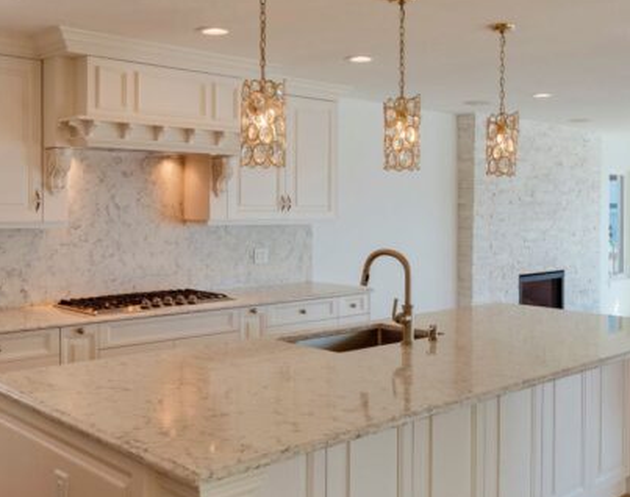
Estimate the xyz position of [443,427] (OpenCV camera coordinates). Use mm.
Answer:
(475, 664, 2867)

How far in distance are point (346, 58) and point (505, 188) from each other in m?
3.37

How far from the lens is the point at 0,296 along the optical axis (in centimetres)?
454

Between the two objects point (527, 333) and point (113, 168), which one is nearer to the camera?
point (527, 333)

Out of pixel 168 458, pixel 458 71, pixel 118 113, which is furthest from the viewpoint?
pixel 458 71

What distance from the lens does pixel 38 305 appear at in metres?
4.66

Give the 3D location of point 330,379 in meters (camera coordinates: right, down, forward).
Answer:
(0.05, 0.43, 2.55)

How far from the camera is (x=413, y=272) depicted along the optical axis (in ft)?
23.1

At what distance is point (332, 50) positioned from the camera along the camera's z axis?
4.70 meters

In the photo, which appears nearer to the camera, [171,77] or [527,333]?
[527,333]

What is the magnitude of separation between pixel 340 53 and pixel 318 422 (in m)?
3.19

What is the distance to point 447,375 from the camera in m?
2.59

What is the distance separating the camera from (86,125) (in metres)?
4.32

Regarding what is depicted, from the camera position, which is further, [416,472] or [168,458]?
[416,472]

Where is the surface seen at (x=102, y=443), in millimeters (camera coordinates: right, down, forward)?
(-544, 500, 2006)

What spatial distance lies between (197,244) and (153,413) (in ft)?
11.0

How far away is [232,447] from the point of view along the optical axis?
185cm

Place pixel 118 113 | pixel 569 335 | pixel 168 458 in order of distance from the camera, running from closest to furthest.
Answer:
pixel 168 458, pixel 569 335, pixel 118 113

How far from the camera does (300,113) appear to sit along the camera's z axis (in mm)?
5643

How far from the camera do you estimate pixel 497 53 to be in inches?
188

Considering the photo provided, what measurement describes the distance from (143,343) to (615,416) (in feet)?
8.37

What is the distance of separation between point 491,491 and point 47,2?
2884 millimetres

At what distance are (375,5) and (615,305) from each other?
25.4 ft
